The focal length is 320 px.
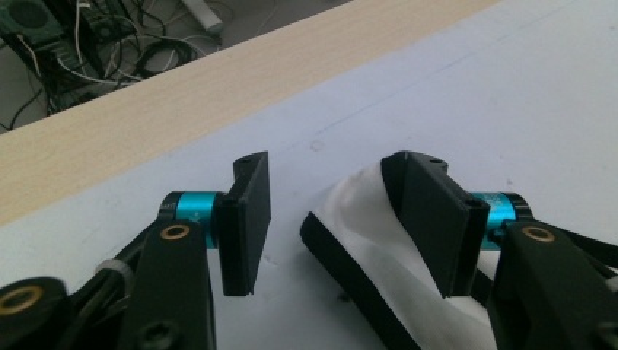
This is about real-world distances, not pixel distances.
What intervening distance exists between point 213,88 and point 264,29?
47.30 inches

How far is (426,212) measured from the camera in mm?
88

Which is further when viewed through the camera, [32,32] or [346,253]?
[32,32]

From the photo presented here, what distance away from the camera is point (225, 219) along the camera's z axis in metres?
0.075

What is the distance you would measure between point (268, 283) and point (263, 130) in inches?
2.75

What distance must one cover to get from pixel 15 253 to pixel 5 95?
1.354 m

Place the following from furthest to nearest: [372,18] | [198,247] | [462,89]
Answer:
[372,18], [462,89], [198,247]

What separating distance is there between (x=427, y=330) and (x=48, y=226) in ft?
0.479

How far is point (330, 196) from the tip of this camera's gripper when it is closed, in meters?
0.017

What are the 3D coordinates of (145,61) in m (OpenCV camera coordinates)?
(-0.609, -0.420, 1.165)

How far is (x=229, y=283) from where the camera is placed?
7.9 cm

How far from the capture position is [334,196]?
4.91 inches

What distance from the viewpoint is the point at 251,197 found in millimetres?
81

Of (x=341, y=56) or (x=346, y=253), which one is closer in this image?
(x=346, y=253)

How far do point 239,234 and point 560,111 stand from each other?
0.539ft

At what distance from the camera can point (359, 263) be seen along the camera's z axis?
0.106m

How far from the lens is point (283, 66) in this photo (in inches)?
7.66

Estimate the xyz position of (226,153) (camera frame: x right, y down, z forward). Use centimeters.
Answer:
(-3.7, -1.0, 14.2)

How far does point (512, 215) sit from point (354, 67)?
11.8 cm

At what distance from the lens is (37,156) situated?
163 mm

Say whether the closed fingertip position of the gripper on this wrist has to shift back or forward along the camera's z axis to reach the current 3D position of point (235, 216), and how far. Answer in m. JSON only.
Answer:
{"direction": "back", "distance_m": 0.037}

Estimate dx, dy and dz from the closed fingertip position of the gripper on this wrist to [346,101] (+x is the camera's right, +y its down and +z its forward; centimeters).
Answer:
(0.8, -3.9, 4.6)

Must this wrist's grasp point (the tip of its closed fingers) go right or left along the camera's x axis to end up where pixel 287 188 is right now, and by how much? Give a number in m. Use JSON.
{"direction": "left", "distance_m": 0.019}

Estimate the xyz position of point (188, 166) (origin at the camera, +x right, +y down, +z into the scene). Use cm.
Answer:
(-5.3, -0.4, 13.9)

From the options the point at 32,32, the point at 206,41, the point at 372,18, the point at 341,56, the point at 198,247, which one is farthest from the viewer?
the point at 206,41

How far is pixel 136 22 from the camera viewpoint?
1280 mm
